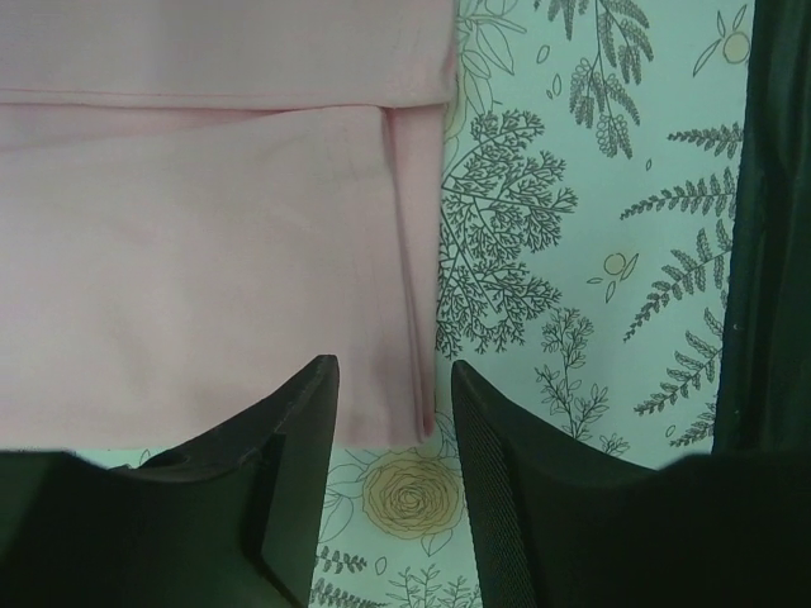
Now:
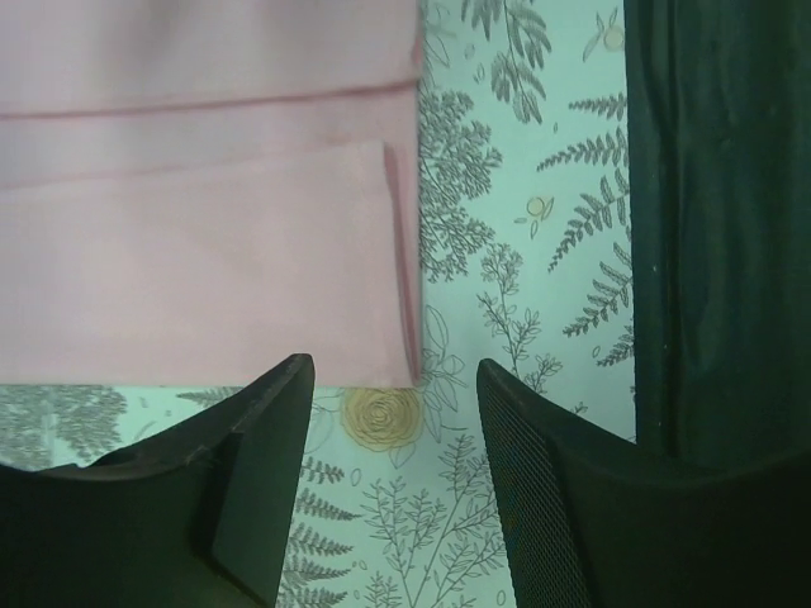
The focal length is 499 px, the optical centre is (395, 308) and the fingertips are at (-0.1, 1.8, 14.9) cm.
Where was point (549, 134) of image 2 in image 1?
[640, 173]
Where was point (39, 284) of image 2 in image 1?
out of view
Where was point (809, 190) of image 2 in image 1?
out of view
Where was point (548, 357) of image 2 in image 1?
[614, 437]
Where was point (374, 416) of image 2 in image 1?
[404, 502]
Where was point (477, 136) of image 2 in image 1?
[546, 171]
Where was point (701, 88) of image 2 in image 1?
out of view
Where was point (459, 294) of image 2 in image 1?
[512, 367]
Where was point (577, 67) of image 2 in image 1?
[684, 85]
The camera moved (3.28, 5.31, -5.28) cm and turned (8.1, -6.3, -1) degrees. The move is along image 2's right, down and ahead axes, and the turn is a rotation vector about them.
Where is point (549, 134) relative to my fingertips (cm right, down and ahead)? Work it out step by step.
Same point in image 1: (640, 173)
Lens distortion: small
Without the rotation = (640, 173) rotated by (-8.1, 6.3, 1) degrees = (706, 245)
Shift in x = 706 − 549 = 157 px
Pixels from centre = 706 − 395 = 311 px
Depth = (focal length × move right − pixels from centre × move ahead) ÷ shift = (499 × 3.28 − 311 × (-5.28)) ÷ 157 = (1636.72 − (-1642.08)) ÷ 157 = 3278.8 ÷ 157 = 20.9 cm
Right of the camera = (x − centre x) × depth ÷ focal length = (549 − 395) × 20.9 ÷ 499 = 6.5 cm
Down from the camera = (y − centre y) × depth ÷ focal length = (134 − 308) × 20.9 ÷ 499 = -7.3 cm
From the fingertips = (right, down, depth) − fingertips = (6.5, -7.3, 20.9) − (-0.1, 1.8, 14.9) = (6.6, -9.1, 6.0) cm
Between the fingers? no
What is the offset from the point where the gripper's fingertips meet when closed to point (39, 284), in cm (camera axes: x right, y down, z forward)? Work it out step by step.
Same point in image 1: out of view, so can't triangulate
Estimated depth ≈ 25.9 cm
Right of the camera ≈ -18.8 cm
Down from the camera ≈ -1.3 cm
From the fingertips = (right, down, depth) − fingertips = (-18.8, -1.3, 25.9) − (-0.1, 1.8, 14.9) = (-18.7, -3.1, 11.0) cm
Between the fingers? no
